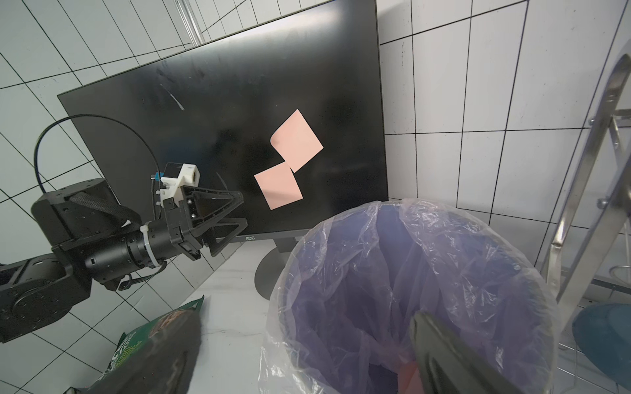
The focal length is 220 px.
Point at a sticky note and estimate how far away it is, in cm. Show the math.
Location: (294, 141)
Opposite edges: (282, 124), (310, 158)
Apparent span = sqrt((310 - 282)**2 + (158 - 124)**2) = 44 px
Real span ~ 7.6 cm
Depth = focal length * real span / apparent span = 220 * 7.6 / 44 = 38.0 cm
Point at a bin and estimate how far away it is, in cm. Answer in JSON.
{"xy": [391, 260], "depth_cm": 35.6}
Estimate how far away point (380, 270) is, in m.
0.366
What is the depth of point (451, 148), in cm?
42.1
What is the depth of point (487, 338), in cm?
24.0
